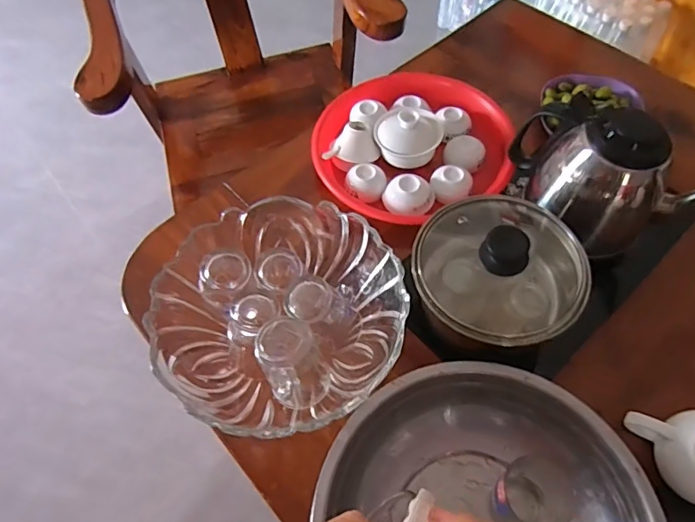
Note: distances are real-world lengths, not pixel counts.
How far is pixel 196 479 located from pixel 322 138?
2.970 feet

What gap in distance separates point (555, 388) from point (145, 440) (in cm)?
103.4

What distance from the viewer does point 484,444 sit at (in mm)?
460

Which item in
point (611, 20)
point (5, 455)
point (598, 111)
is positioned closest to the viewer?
point (598, 111)

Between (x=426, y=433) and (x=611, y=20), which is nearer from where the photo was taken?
(x=426, y=433)

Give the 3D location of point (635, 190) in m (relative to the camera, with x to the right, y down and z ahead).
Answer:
(0.287, -0.070, 0.504)

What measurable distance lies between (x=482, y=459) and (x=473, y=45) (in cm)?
61.3

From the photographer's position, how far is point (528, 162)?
23.39 inches

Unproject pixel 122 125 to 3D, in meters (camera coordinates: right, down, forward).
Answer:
(-0.741, -0.446, 1.665)

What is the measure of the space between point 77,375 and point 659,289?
1.291m

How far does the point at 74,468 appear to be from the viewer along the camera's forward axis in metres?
1.162

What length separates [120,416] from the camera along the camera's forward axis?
1197 mm

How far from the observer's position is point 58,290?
4.570 feet

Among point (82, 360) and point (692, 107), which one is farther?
point (82, 360)

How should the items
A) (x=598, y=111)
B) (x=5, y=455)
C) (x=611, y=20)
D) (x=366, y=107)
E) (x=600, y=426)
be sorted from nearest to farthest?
1. (x=600, y=426)
2. (x=598, y=111)
3. (x=366, y=107)
4. (x=5, y=455)
5. (x=611, y=20)

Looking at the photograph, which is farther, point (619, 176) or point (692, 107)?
point (692, 107)

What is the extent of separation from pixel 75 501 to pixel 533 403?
1089mm

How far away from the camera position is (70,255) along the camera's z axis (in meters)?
1.411

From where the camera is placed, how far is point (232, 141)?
1243 mm

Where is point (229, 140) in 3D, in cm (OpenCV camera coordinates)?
(-28.9, -29.5, 123.9)

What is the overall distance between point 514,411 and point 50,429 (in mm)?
1214

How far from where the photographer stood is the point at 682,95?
0.702 m

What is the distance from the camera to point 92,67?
3.031 feet
